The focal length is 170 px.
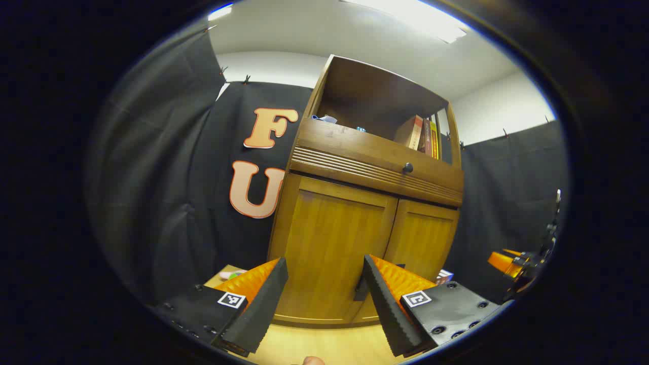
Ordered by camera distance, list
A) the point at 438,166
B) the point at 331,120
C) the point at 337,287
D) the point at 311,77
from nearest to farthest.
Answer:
the point at 337,287
the point at 438,166
the point at 331,120
the point at 311,77

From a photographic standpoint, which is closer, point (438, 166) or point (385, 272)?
point (385, 272)

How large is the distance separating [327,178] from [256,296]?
1.003 feet

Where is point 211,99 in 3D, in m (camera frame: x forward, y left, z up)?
(0.678, 0.684, 0.595)

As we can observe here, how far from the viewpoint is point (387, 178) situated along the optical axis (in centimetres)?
37.5

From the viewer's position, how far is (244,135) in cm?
79.3

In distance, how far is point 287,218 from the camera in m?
0.334

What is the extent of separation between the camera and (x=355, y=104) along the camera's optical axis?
77.7cm

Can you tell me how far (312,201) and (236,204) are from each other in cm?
62.5

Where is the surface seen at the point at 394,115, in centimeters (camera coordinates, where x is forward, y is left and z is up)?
(76.6, -39.8, 43.7)

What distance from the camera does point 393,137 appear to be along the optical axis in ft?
2.610

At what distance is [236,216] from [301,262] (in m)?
0.618

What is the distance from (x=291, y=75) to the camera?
94.6cm

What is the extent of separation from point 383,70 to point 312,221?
2.398ft

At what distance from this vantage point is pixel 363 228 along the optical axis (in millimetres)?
364

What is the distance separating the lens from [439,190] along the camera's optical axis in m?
0.392

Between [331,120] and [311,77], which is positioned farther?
[311,77]

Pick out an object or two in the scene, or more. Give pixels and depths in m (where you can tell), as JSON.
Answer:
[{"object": "white wall", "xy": [507, 109]}, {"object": "shoe cabinet", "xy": [355, 222], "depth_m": 0.362}]
